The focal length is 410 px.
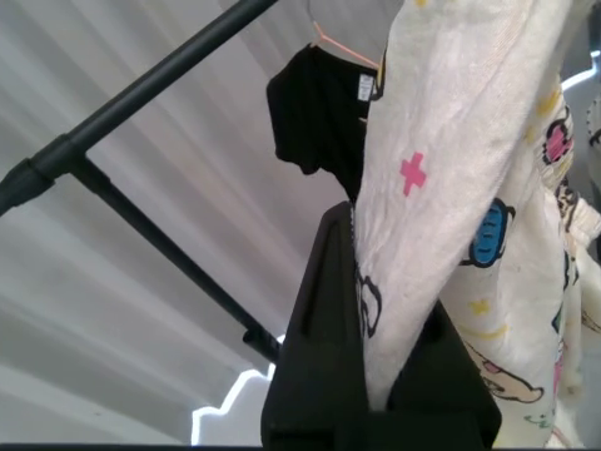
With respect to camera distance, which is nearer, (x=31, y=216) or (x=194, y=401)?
(x=31, y=216)

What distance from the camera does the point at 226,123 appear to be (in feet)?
3.446

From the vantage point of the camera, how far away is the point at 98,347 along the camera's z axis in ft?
3.780

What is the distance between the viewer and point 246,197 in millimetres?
1163

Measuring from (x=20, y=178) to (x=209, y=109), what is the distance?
2.084 ft

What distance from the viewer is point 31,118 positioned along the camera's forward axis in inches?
33.92

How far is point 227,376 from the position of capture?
4.655ft

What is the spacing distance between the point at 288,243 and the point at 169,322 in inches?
16.88

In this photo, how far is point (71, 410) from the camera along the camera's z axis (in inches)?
46.06

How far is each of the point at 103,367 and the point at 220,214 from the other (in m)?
0.556

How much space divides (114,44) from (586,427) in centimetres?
137.9

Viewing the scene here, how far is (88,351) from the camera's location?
3.755 feet

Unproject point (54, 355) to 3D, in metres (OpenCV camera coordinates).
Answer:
(-0.650, 0.344, 1.100)

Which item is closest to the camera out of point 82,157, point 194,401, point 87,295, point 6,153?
point 82,157

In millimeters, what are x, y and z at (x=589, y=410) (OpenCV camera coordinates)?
(710, 455, 958)

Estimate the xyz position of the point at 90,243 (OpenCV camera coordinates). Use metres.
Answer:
(-0.518, 0.046, 1.030)

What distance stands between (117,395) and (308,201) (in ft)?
2.703

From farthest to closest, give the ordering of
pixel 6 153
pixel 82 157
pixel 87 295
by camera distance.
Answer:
1. pixel 87 295
2. pixel 6 153
3. pixel 82 157

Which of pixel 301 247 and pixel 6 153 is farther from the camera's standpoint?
pixel 301 247

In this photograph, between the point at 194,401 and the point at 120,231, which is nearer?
the point at 120,231

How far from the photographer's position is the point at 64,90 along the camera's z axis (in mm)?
861

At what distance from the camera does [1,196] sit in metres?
0.436

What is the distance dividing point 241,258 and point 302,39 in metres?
0.646
